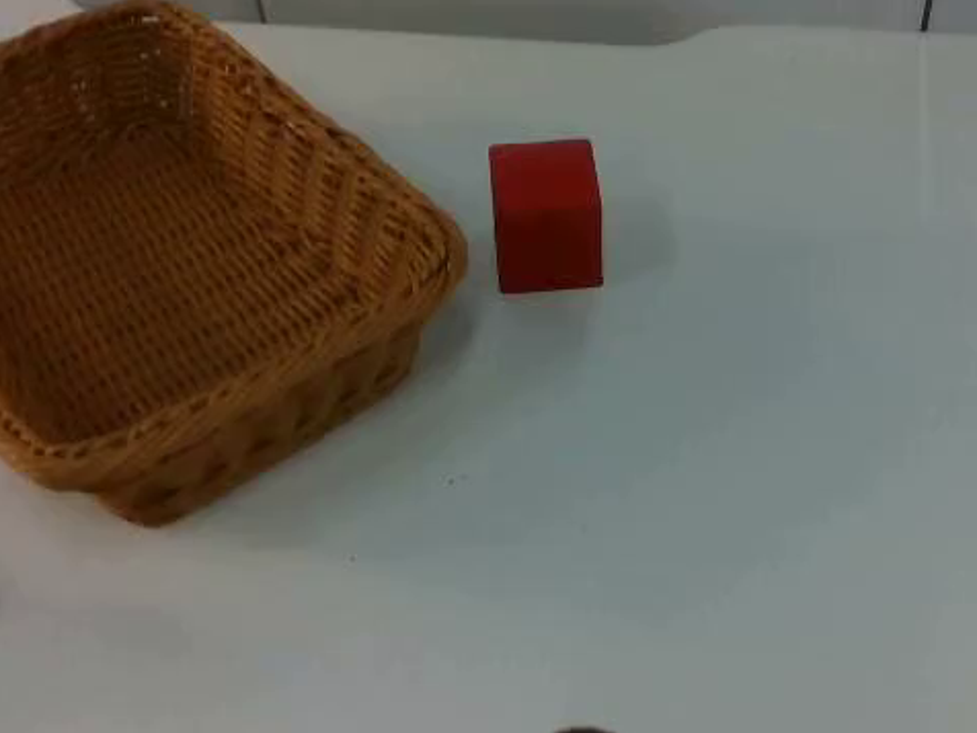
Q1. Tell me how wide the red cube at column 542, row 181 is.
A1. 4.6 cm

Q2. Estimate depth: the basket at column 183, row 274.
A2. 58.3 cm

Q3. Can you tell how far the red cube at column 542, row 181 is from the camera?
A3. 55.9 cm

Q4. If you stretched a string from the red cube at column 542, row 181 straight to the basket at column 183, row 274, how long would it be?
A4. 17.3 cm

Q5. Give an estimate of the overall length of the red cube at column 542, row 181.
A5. 6.7 cm

